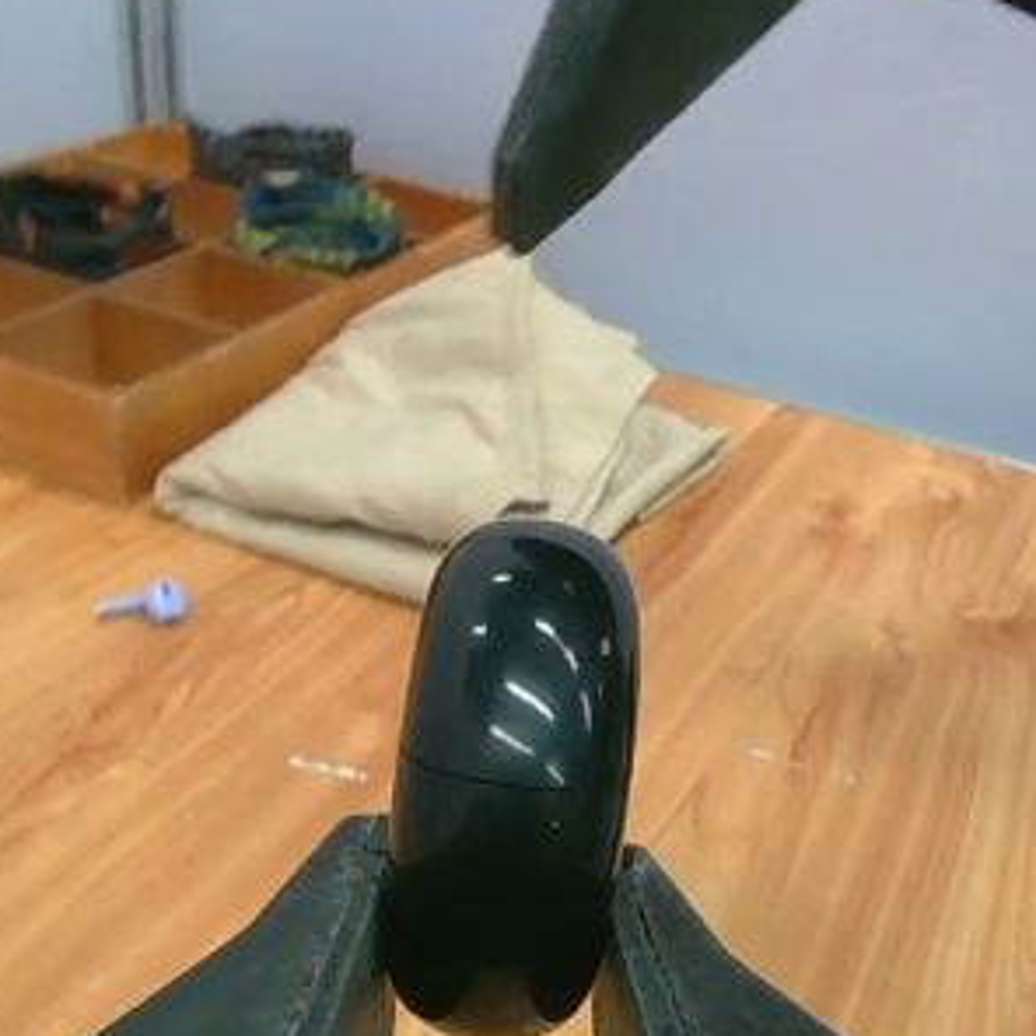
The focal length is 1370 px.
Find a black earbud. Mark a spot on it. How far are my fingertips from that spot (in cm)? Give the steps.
Where the fingertips would meet: at (494, 861), depth: about 14.9 cm
Black earbud: at (516, 768), depth: about 11.2 cm
Forward = object depth - fingertip depth = 11.2 - 14.9 = -3.7 cm
Right of the fingertips: about 0.2 cm
Down from the fingertips: about -1.2 cm
Straight-line distance = sqrt(forward^2 + right^2 + down^2) = sqrt((-3.7)^2 + 0.2^2 + (-1.2)^2) = 3.9 cm
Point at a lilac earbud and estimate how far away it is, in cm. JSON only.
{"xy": [166, 600], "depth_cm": 49.9}
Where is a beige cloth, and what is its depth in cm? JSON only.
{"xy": [474, 397], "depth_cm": 60.1}
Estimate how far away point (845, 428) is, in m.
0.691
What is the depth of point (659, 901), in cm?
12.0
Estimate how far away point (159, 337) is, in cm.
62.4
